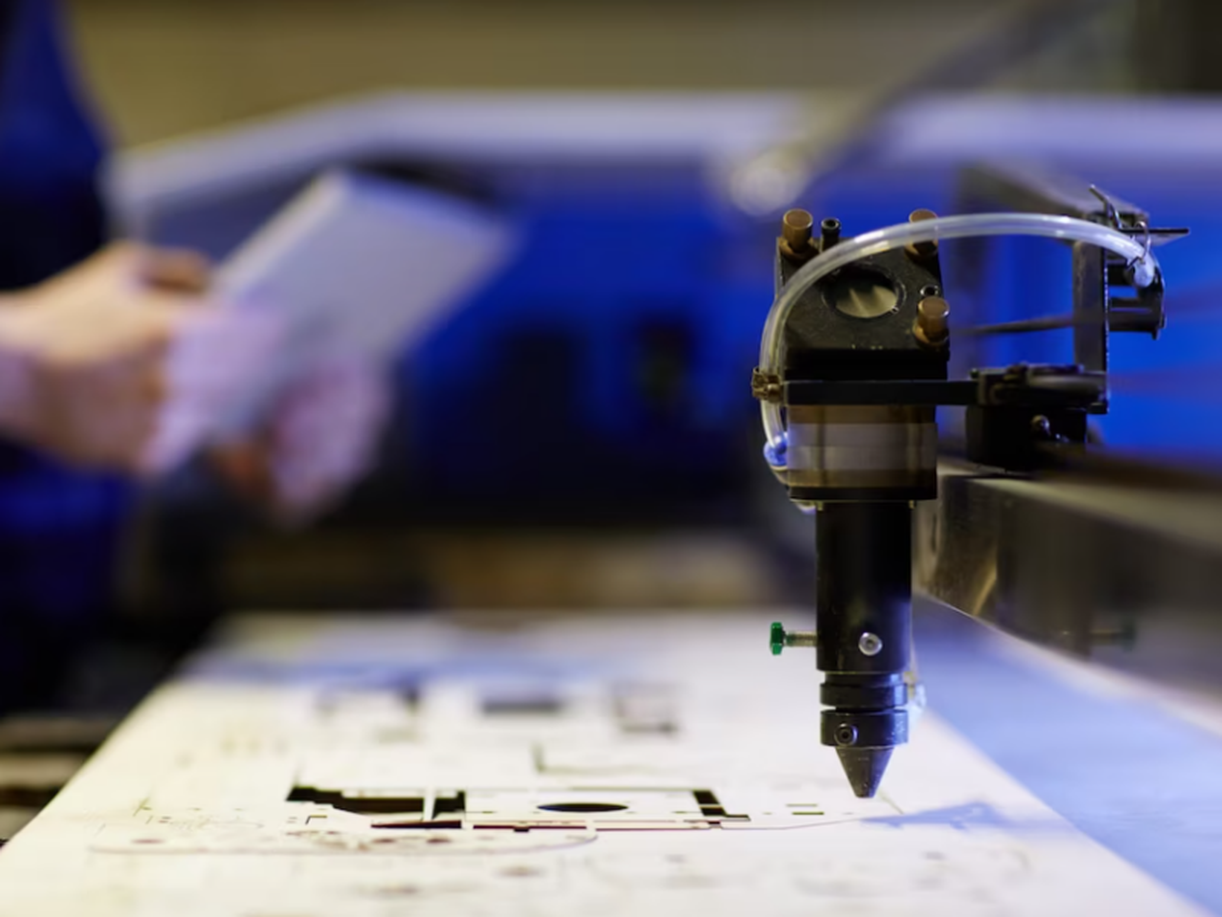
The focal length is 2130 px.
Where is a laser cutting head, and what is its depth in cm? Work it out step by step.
Location: (862, 473)
Edges: (834, 220), (862, 793)
Apparent span = √((862 - 834)² + (793 - 220)²) = 574 px
Physical span ≈ 15.6 cm
Depth = focal length · physical span / apparent span = 2130 · 15.6 / 574 = 57.9 cm
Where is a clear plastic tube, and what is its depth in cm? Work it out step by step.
Location: (931, 233)
Edges: (766, 327), (1144, 242)
Apparent span = √((1144 - 766)² + (327 - 242)²) = 387 px
Physical span ≈ 10.0 cm
Depth = focal length · physical span / apparent span = 2130 · 10.0 / 387 = 55.0 cm
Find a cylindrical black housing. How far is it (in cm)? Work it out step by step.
Location: (863, 586)
Edges: (863, 503), (863, 673)
Apparent span = 673 - 503 = 170 px
Physical span ≈ 4.7 cm
Depth = focal length · physical span / apparent span = 2130 · 4.7 / 170 = 58.9 cm
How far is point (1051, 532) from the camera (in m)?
0.605
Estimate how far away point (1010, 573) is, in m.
0.615
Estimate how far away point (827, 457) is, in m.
0.576
